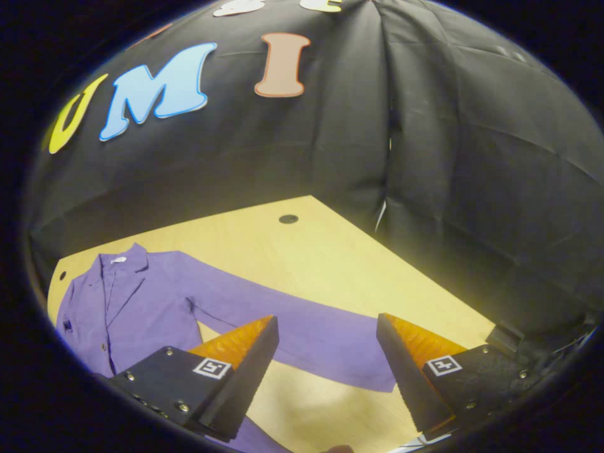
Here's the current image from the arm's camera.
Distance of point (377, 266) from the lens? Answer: around 364 millimetres
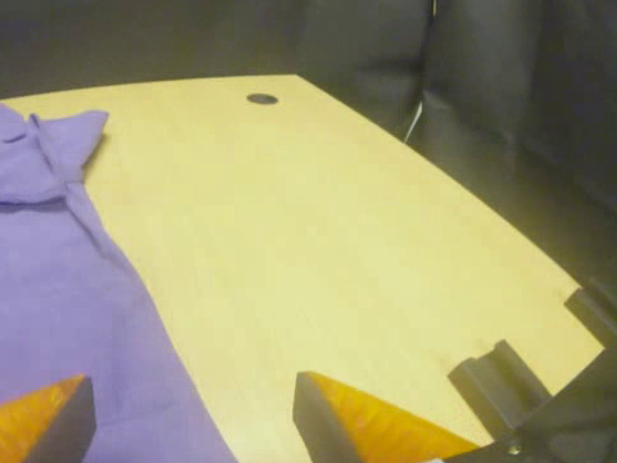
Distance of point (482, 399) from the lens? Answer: around 230 millimetres
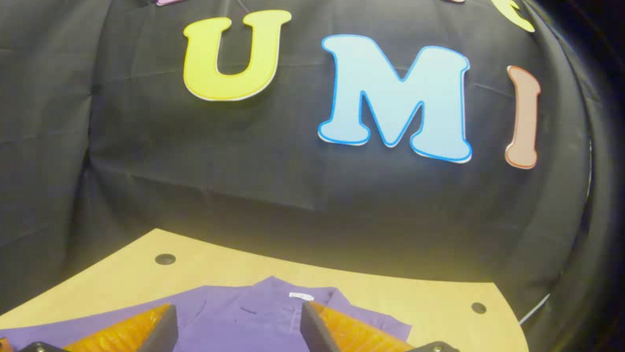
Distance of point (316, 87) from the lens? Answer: around 534 millimetres
